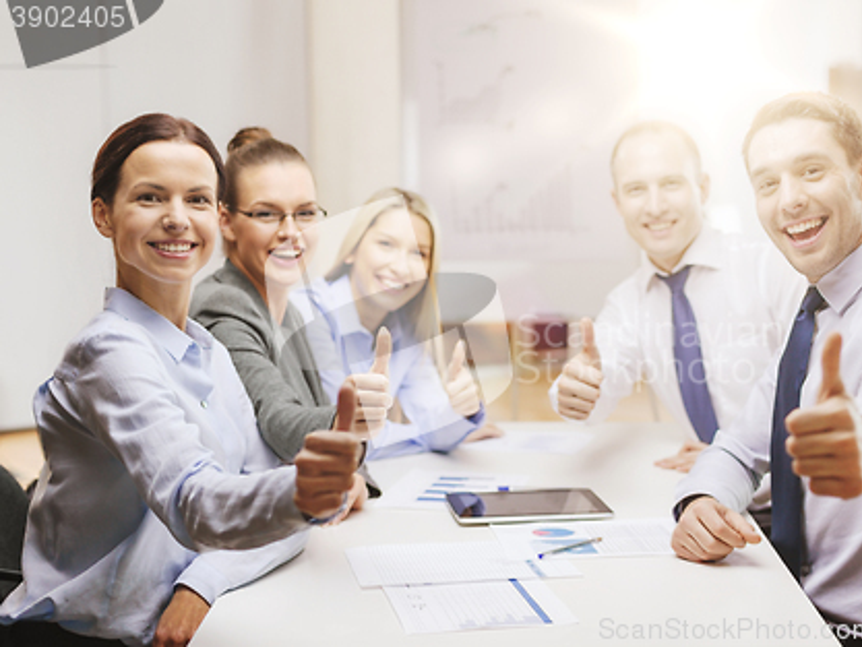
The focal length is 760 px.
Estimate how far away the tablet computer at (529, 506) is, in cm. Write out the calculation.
Edges: (448, 509), (605, 502)
True size ≈ 29.1 cm
Size in pixels = √((605 - 448)² + (509 - 502)²) = 157 px
Distance from the camera = focal length × true size / size in pixels = 760 × 29.1 / 157 = 140.9 cm
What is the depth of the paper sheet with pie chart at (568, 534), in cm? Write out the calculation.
Edges: (495, 537), (672, 530)
True size ≈ 29.7 cm
Size in pixels = √((672 - 495)² + (537 - 530)²) = 177 px
Distance from the camera = focal length × true size / size in pixels = 760 × 29.7 / 177 = 127.5 cm
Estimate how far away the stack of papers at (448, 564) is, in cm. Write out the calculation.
Edges: (352, 571), (567, 561)
True size ≈ 32.7 cm
Size in pixels = √((567 - 352)² + (571 - 561)²) = 215 px
Distance from the camera = focal length × true size / size in pixels = 760 × 32.7 / 215 = 115.6 cm
